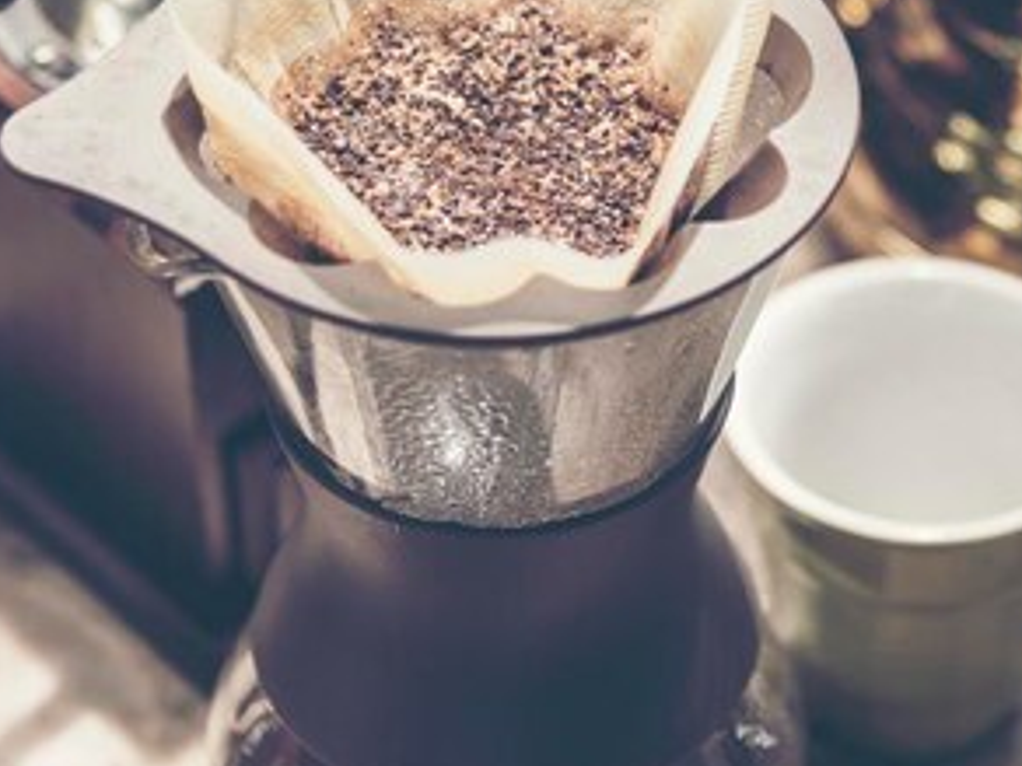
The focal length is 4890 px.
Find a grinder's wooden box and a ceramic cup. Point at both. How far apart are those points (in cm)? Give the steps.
Grinder's wooden box: pixel (61, 299), depth ≈ 97.7 cm
Ceramic cup: pixel (918, 484), depth ≈ 100.4 cm
Gap in the image plane ≈ 17.8 cm
Depth gap = 100.4 - 97.7 = 2.7 cm
Straight-line distance = √(gap in the image plane² + depth gap²) = √(17.8² + 2.7²) = 18.0 cm
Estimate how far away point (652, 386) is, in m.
0.812
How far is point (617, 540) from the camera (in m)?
0.843
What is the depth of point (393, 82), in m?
0.837
